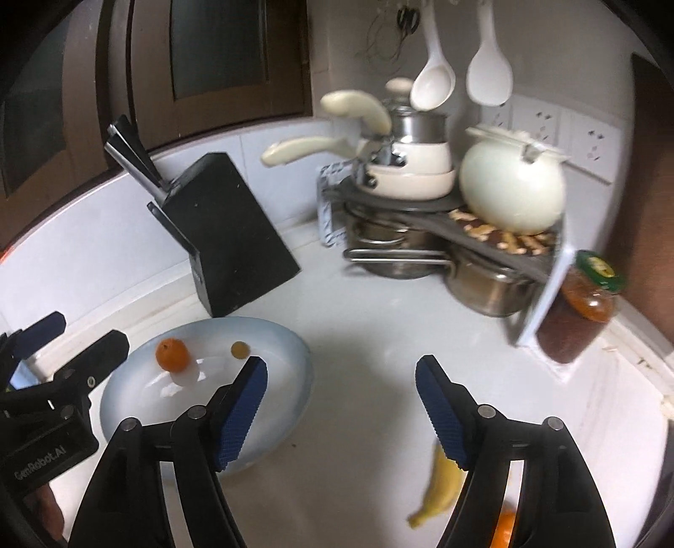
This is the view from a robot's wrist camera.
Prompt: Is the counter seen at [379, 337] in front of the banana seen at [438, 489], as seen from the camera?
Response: No.

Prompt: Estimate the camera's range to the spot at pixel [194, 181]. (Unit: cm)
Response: About 25.1 centimetres.

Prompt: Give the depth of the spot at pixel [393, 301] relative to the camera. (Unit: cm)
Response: About 38.9 centimetres.

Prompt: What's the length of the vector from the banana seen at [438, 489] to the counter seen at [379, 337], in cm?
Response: About 20.7 centimetres.

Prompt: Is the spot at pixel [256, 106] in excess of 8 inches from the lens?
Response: Yes.

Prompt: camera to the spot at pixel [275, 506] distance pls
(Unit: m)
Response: About 0.174 metres.

